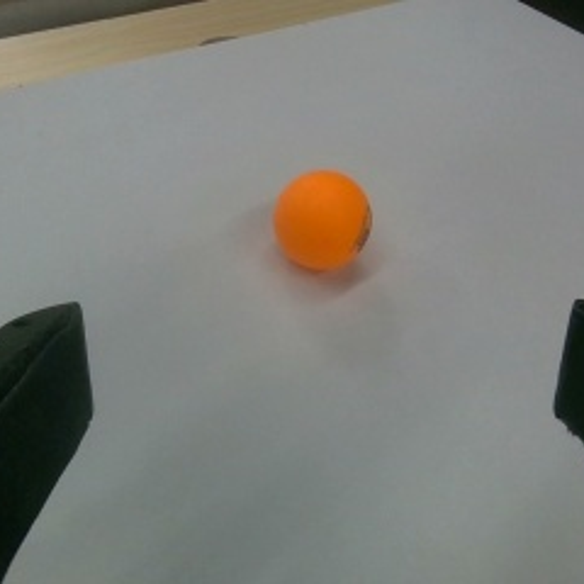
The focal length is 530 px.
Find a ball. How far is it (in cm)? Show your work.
Position in the image: (319, 220)
Endpoints: (322, 171), (322, 273)
Size in pixels = 273 − 171 = 102 px
Real size ≈ 4.0 cm
Distance = focal length × real size ÷ size in pixels = 530 × 4.0 ÷ 102 = 20.8 cm
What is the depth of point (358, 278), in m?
0.226
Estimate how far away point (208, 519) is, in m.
0.157
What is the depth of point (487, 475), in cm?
17.5
